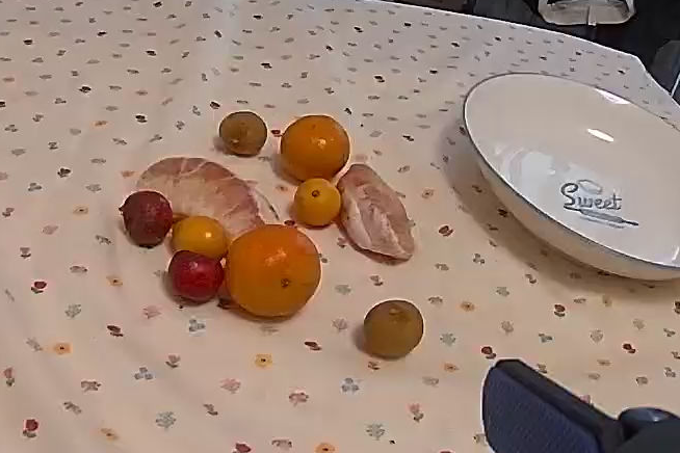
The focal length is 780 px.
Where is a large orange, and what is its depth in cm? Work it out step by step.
Location: (270, 265)
Edge pixels: (227, 271), (320, 271)
Size in the image = 320 - 227 = 93 px
Physical size ≈ 4.3 cm
Depth = focal length * physical size / size in the image = 780 * 4.3 / 93 = 36.1 cm
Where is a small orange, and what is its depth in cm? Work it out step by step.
Location: (317, 142)
Edge pixels: (279, 150), (350, 145)
Size in the image = sqrt((350 - 279)^2 + (150 - 145)^2) = 71 px
Physical size ≈ 4.1 cm
Depth = focal length * physical size / size in the image = 780 * 4.1 / 71 = 45.0 cm
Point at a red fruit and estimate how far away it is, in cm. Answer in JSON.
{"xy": [195, 278], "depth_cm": 35.1}
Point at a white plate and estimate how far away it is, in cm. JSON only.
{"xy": [605, 180], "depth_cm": 49.5}
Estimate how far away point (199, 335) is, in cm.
34.4
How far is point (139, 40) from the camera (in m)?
0.57
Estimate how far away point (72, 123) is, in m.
0.46
